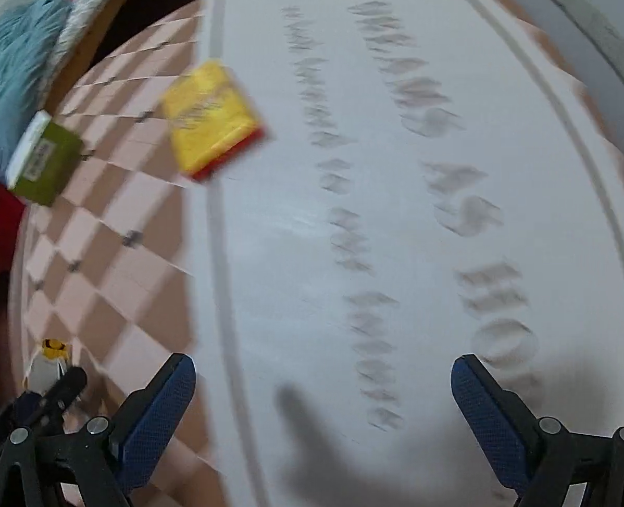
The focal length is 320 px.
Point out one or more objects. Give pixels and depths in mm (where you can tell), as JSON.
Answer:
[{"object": "wrapper", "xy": [48, 365]}, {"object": "power strip", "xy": [607, 49]}, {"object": "table", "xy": [377, 226], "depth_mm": 156}]

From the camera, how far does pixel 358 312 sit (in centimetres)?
14.8

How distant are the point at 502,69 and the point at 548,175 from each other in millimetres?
81

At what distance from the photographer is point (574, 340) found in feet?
0.369

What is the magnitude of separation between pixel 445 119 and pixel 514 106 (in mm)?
48

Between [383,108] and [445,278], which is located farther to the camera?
[383,108]

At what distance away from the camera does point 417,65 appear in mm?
173

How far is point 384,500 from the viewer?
0.120 m

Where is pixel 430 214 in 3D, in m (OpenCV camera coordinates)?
(0.058, -0.019, 0.149)

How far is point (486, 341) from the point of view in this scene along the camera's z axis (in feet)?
0.417

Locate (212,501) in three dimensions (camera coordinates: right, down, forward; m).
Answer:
(-0.061, 0.145, 0.142)

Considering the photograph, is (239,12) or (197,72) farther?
(239,12)

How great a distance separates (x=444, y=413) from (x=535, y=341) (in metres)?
0.055

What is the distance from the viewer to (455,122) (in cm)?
15.7

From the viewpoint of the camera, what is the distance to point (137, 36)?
30.9 cm

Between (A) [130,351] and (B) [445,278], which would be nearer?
(B) [445,278]

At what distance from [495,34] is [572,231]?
0.153m

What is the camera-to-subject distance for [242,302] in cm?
16.6
